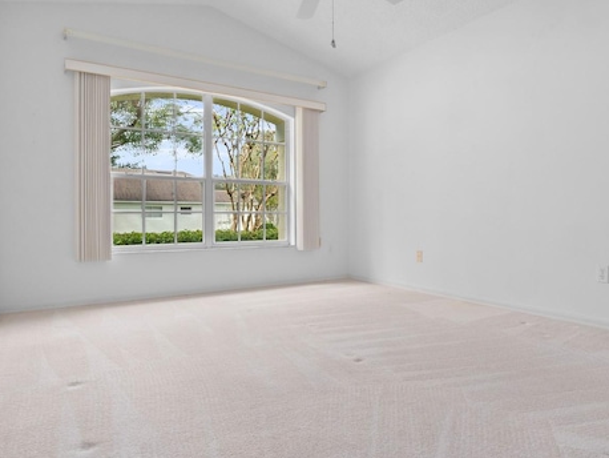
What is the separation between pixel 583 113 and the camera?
3.27 metres

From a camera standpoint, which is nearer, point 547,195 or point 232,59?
point 547,195

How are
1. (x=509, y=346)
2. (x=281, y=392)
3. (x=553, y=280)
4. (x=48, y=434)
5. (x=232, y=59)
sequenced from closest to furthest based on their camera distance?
(x=48, y=434), (x=281, y=392), (x=509, y=346), (x=553, y=280), (x=232, y=59)

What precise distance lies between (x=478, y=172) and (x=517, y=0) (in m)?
1.49

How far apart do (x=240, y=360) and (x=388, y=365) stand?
85 cm

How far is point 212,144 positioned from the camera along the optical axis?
5088 mm

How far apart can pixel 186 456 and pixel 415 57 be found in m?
4.35

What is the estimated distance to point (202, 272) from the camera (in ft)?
16.3

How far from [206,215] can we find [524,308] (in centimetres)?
330

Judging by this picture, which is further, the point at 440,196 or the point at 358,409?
the point at 440,196

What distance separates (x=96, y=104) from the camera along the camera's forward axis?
434cm

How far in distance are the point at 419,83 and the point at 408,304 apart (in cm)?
231

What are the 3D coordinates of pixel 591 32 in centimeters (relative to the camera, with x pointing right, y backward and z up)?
(214, -320, 146)

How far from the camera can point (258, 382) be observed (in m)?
2.35

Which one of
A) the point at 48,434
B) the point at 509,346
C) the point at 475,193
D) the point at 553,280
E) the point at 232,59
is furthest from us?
the point at 232,59

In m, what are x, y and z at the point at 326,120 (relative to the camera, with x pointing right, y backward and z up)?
(0.28, -5.65, 1.35)

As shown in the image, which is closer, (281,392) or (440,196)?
(281,392)

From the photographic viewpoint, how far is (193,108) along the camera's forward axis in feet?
16.4

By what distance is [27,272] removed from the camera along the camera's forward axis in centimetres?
420

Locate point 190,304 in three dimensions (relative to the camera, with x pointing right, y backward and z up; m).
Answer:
(-1.03, -4.34, -0.68)

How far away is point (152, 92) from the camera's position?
476 centimetres

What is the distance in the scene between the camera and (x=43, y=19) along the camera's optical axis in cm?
419

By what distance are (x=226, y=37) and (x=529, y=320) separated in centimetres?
410
